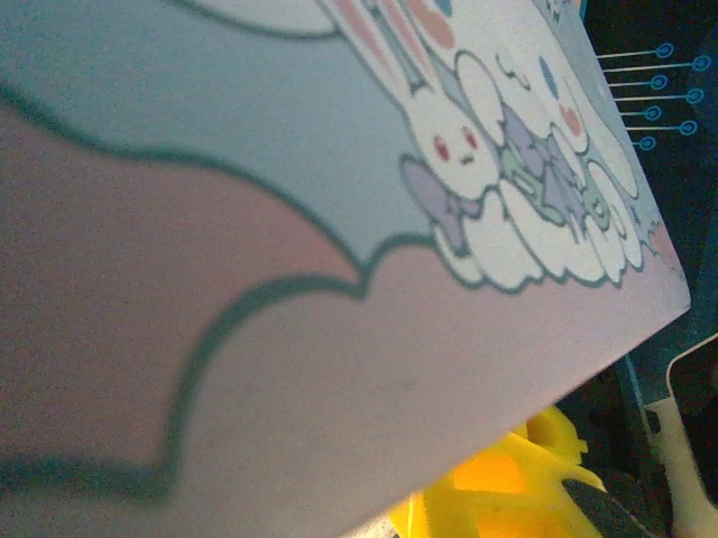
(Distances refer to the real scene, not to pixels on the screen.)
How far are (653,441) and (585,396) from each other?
0.096 feet

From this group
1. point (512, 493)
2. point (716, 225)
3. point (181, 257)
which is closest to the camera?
point (181, 257)

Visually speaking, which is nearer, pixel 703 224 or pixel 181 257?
pixel 181 257

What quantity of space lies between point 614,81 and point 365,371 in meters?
0.664

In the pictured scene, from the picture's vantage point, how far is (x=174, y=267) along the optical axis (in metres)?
0.037

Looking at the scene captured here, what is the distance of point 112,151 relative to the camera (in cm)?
3.5

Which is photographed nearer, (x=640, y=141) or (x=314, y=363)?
(x=314, y=363)

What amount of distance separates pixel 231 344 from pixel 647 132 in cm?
65.7

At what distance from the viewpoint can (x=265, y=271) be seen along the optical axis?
0.135 feet

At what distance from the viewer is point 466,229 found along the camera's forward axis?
0.209ft

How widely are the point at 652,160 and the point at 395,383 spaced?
2.088 feet

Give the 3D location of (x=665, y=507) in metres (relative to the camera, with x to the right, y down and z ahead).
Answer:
(0.096, 0.074, 0.135)

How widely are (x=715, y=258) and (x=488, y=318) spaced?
61.5 centimetres

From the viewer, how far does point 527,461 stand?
66mm

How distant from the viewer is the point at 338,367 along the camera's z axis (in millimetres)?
43

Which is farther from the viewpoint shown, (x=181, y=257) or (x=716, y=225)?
(x=716, y=225)

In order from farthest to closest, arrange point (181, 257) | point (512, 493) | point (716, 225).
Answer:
point (716, 225) → point (512, 493) → point (181, 257)

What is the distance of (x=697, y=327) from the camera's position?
536mm

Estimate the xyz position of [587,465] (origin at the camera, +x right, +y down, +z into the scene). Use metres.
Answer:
(0.071, 0.062, 0.135)

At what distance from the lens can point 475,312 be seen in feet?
0.196

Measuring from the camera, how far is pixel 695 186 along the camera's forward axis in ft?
1.719

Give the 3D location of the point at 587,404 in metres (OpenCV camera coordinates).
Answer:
(0.077, 0.046, 0.147)
